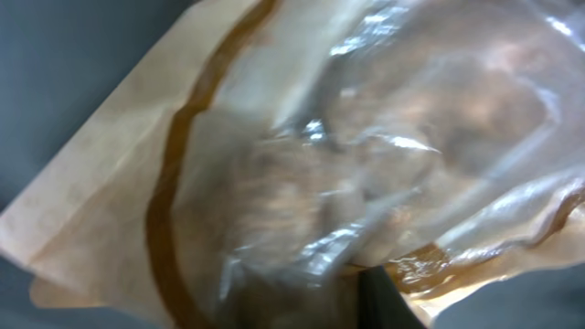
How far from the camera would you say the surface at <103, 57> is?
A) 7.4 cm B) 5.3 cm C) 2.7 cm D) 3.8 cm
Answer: A
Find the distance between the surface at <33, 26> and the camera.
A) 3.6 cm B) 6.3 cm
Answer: B
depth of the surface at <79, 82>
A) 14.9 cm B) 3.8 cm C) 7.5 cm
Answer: C
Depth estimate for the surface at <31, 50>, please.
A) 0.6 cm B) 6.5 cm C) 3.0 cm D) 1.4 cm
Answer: B
